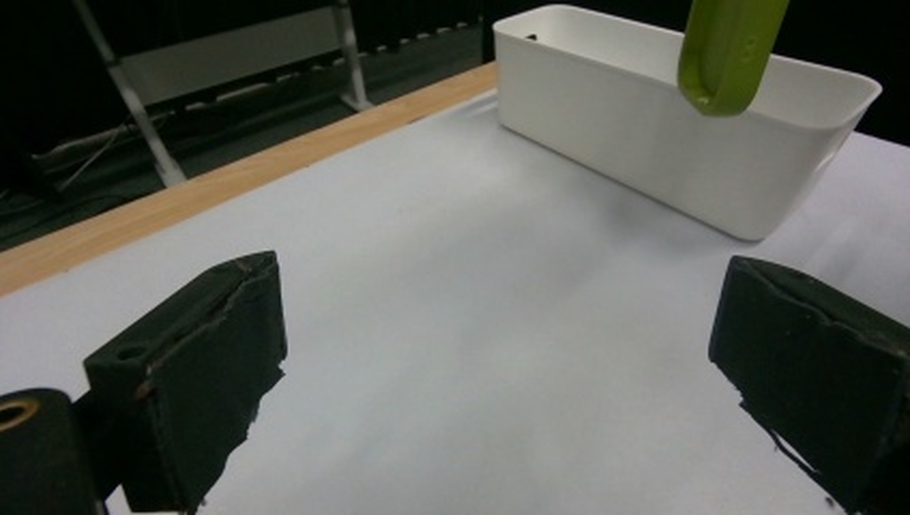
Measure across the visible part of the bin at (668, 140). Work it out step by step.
Physical size ≈ 26.0 cm
Edges: (497, 85), (827, 163)
Size in pixels = √((827 - 497)² + (163 - 85)²) = 339 px
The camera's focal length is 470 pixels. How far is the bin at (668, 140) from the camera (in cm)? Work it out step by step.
Depth = focal length · physical size / size in pixels = 470 · 26.0 / 339 = 36.0 cm
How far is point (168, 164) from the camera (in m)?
1.535
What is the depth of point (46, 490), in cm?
4.5
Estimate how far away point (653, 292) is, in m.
0.301
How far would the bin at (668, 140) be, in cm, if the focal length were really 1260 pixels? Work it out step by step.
Depth = focal length · physical size / size in pixels = 1260 · 26.0 / 339 = 96.6 cm
